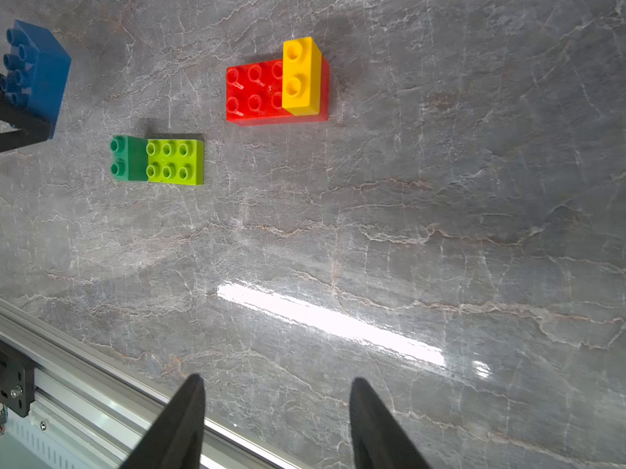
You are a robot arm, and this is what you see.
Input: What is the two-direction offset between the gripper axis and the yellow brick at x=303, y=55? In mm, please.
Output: right: 14 and up: 94
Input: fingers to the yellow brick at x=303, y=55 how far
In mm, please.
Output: 143
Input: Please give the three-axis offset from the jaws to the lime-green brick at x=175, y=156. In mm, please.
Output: left: 76, up: 33 and forward: 160
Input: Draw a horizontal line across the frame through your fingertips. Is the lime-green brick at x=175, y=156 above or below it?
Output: above
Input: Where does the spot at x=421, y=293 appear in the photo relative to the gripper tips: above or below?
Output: above
